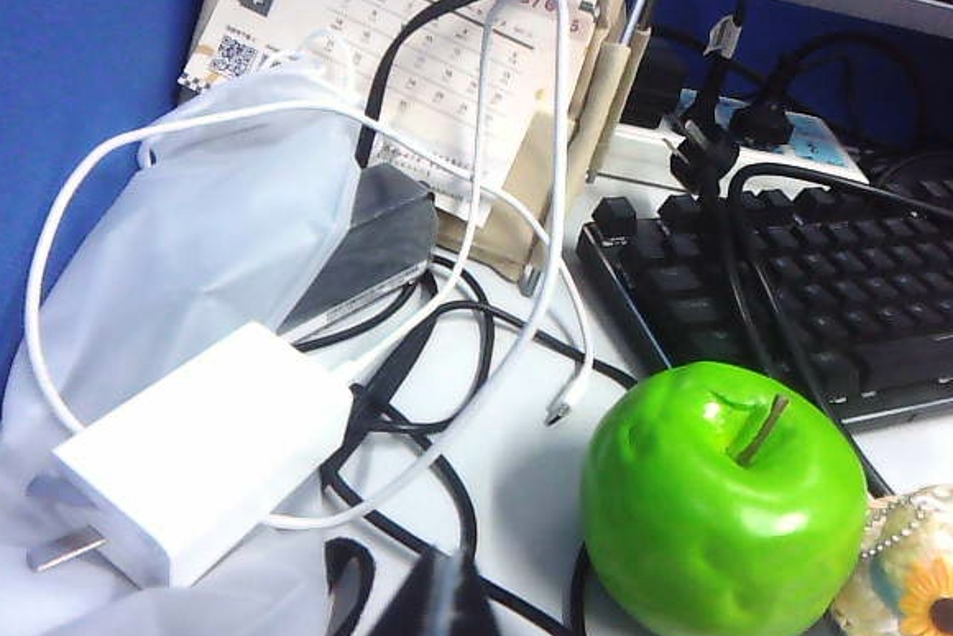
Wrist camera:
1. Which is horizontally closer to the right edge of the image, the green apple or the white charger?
the green apple
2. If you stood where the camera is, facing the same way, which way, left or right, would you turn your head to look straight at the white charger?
left
